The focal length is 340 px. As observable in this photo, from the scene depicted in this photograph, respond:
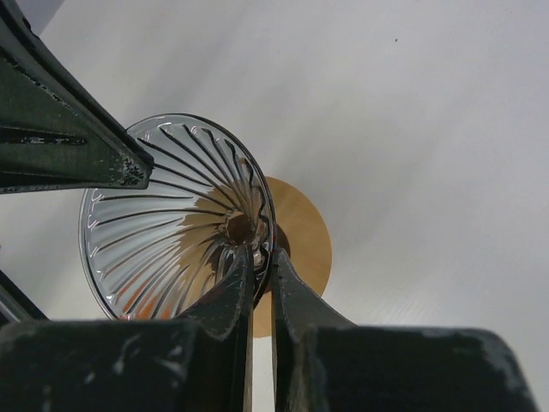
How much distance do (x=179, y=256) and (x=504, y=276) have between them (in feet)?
1.091

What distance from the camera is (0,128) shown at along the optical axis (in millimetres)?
138

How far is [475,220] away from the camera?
356 mm

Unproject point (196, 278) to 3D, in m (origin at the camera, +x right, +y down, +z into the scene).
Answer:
(-0.046, 0.041, 0.196)

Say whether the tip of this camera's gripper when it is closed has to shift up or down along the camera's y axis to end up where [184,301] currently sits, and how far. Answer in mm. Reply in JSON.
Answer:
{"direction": "down", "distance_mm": 32}

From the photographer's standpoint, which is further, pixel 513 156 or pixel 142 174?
pixel 513 156

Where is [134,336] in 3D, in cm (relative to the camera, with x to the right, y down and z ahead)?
(-1.4, 1.2, 3.2)

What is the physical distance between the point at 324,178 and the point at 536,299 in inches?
9.87

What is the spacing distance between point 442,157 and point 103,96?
0.436 m

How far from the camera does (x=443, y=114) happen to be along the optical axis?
372 mm

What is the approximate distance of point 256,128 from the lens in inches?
16.10

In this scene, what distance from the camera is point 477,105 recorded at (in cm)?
36.7

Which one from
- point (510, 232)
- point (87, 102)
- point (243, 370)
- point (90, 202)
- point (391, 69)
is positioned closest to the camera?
point (243, 370)

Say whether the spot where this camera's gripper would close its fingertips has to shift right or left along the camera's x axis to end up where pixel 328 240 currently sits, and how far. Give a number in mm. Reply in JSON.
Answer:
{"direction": "right", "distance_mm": 42}

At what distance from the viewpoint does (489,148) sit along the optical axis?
1.183ft

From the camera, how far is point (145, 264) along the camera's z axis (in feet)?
0.631

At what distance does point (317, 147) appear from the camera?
39.4 centimetres

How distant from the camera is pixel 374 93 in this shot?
38.8cm

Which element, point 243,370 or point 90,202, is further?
point 90,202

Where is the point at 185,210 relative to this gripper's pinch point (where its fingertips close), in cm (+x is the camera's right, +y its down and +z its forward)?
(-4.9, -1.9, 5.1)

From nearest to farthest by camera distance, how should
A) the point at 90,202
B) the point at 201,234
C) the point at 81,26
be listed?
the point at 90,202, the point at 201,234, the point at 81,26

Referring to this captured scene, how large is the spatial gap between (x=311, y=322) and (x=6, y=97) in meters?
0.148

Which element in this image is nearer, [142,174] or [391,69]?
[142,174]

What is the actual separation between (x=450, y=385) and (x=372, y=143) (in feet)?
1.236

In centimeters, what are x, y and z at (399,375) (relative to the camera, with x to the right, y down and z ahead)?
(1.1, 1.5, 3.1)

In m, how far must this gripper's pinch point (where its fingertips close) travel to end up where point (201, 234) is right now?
0.072

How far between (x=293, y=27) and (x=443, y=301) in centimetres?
36.4
